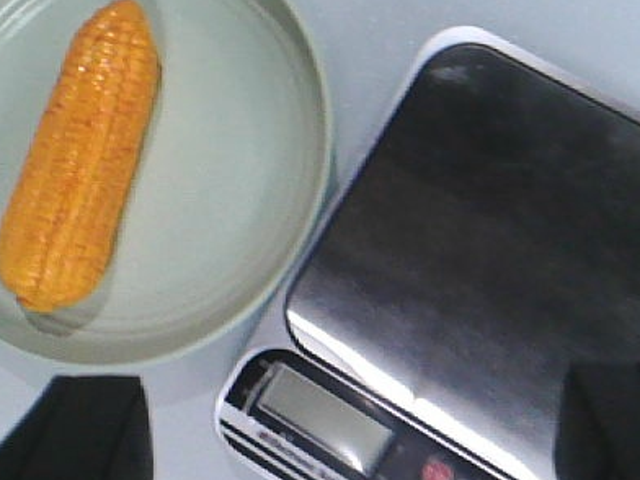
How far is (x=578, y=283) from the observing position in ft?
0.99

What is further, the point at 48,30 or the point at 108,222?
the point at 48,30

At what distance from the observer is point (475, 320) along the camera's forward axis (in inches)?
12.20

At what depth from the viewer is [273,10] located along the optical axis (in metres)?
0.34

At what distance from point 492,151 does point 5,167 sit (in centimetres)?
22.1

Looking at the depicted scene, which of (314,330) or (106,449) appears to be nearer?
(106,449)

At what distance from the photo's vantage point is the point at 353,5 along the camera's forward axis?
0.35 meters

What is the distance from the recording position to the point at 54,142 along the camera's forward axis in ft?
1.08

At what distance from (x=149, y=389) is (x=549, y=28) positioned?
0.784 ft

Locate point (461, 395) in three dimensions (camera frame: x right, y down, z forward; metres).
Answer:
(0.054, 0.060, 0.311)

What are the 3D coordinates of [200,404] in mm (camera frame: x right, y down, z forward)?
(-54, 74, 368)

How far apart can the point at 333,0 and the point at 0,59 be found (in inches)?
6.10

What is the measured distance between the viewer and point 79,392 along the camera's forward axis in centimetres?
10.6

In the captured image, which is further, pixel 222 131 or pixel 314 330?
pixel 222 131

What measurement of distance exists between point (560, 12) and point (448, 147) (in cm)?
8.7

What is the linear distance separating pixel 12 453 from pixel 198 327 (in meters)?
0.25

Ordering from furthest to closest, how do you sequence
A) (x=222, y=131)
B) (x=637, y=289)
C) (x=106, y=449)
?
(x=222, y=131), (x=637, y=289), (x=106, y=449)

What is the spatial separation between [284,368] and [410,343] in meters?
0.06

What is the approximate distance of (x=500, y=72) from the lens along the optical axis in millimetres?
306

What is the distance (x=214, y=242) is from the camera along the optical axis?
356mm

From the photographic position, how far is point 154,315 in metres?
0.36

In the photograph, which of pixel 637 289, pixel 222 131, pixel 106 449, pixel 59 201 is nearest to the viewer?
pixel 106 449

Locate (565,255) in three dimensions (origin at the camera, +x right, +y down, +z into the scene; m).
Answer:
(0.093, 0.006, 0.304)
